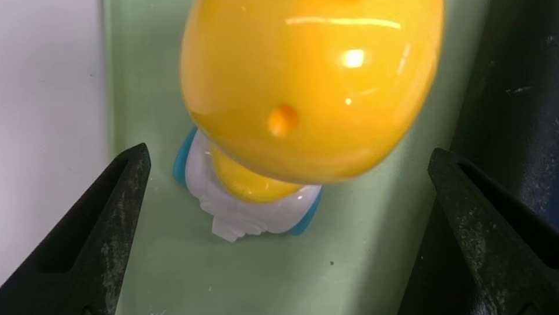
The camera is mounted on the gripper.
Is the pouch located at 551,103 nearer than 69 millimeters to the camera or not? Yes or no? No.
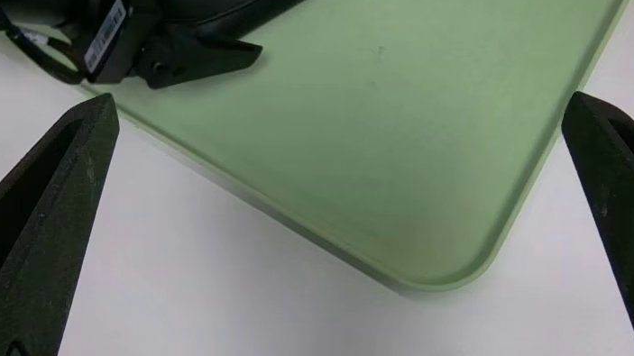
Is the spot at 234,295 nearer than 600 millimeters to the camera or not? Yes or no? Yes.
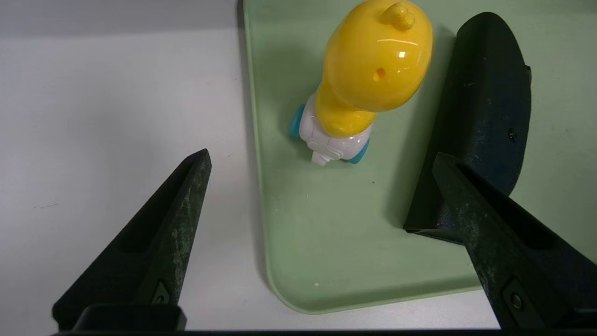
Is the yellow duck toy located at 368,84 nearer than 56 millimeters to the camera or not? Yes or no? No.
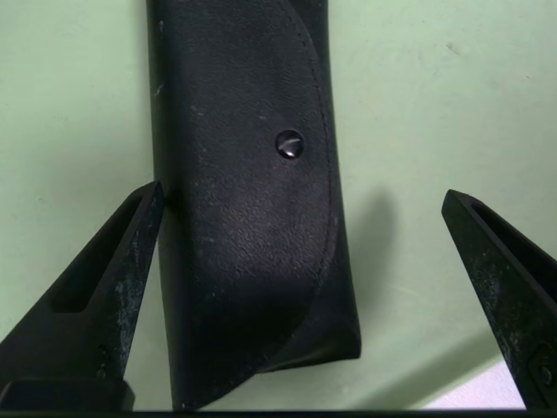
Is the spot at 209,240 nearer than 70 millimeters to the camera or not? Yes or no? No.
